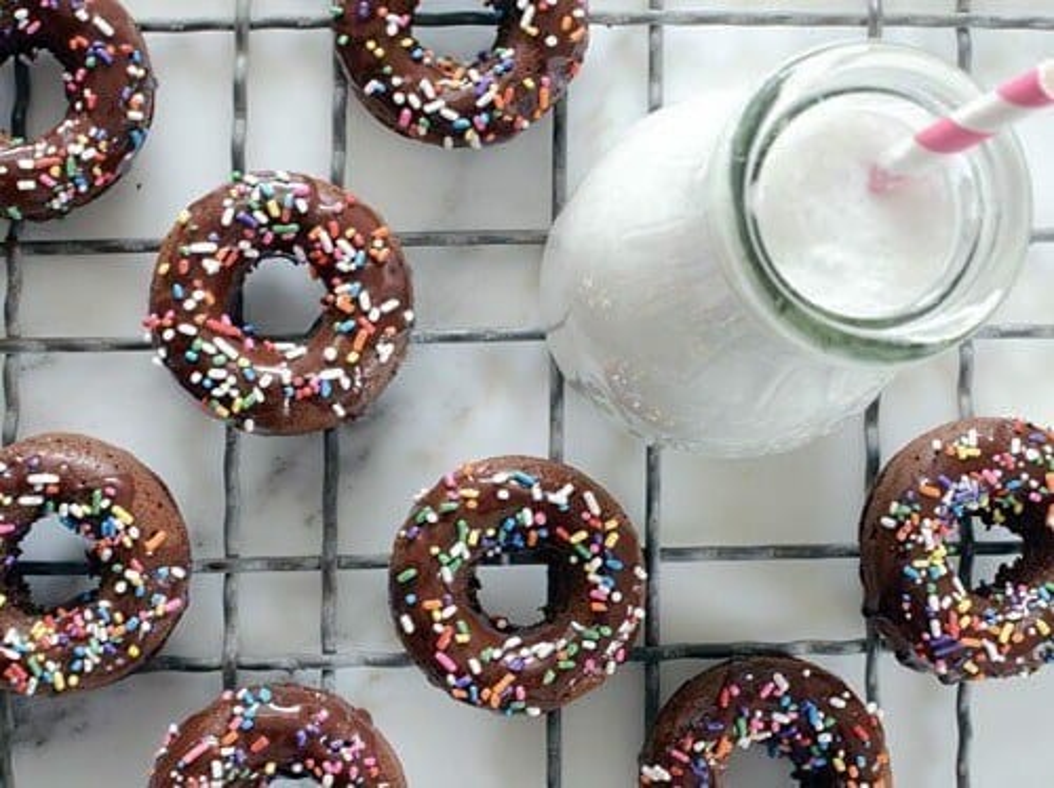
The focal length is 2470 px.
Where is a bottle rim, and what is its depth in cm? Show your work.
Position in the image: (974, 262)
Edge pixels: (764, 85), (974, 329)
Apparent size = √((974 − 764)² + (329 − 85)²) = 322 px
True size ≈ 6.0 cm
Distance from the camera = focal length × true size ÷ apparent size = 2470 × 6.0 ÷ 322 = 46.0 cm
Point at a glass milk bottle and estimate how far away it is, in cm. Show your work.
Position in the image: (778, 253)
Edge pixels: (559, 359), (1015, 144)
Apparent size = √((1015 − 559)² + (359 − 144)²) = 504 px
True size ≈ 9.6 cm
Distance from the camera = focal length × true size ÷ apparent size = 2470 × 9.6 ÷ 504 = 47.0 cm
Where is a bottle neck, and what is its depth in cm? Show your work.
Position in the image: (840, 224)
Edge pixels: (747, 106), (983, 321)
Apparent size = √((983 − 747)² + (321 − 106)²) = 319 px
True size ≈ 6.0 cm
Distance from the camera = focal length × true size ÷ apparent size = 2470 × 6.0 ÷ 319 = 46.5 cm
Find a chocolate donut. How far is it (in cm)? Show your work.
Position in the image: (275, 363)
Edge pixels: (169, 232), (393, 376)
Apparent size = √((393 − 169)² + (376 − 232)²) = 266 px
True size ≈ 6.1 cm
Distance from the camera = focal length × true size ÷ apparent size = 2470 × 6.1 ÷ 266 = 56.6 cm
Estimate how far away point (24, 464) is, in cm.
56.6
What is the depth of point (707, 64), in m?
0.603
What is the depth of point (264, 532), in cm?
59.6
